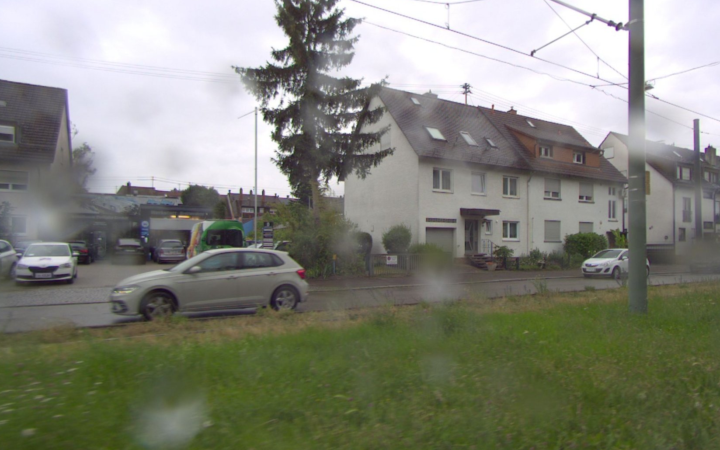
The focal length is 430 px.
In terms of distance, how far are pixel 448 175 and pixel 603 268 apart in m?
9.90

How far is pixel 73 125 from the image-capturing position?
1796 inches

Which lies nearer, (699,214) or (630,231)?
(630,231)

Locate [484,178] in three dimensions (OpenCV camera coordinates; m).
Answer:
(8.04, -2.89, 27.66)

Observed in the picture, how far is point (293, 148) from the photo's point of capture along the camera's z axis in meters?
19.7

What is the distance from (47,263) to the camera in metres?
15.4

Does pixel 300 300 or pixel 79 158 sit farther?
pixel 79 158

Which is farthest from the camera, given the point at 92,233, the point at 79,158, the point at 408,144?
the point at 79,158

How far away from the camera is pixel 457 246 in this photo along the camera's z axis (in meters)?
26.3

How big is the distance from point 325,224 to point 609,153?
35250mm

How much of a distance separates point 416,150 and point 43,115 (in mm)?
28914

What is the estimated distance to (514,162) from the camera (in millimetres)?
28536

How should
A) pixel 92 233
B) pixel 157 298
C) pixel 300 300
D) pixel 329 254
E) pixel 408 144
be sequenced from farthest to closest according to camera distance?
pixel 92 233 → pixel 408 144 → pixel 329 254 → pixel 300 300 → pixel 157 298

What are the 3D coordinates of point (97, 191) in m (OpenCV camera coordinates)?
(-23.24, -2.80, 38.79)

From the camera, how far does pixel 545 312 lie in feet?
23.7

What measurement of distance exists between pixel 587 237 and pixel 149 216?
1233 inches

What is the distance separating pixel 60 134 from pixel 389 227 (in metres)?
29.8

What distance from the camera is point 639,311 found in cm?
703

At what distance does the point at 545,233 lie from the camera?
30417 mm

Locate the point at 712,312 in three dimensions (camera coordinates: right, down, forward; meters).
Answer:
(5.82, 1.38, 6.94)

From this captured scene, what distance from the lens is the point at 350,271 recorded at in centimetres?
1952

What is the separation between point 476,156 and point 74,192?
33916 mm

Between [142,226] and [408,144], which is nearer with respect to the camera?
[408,144]
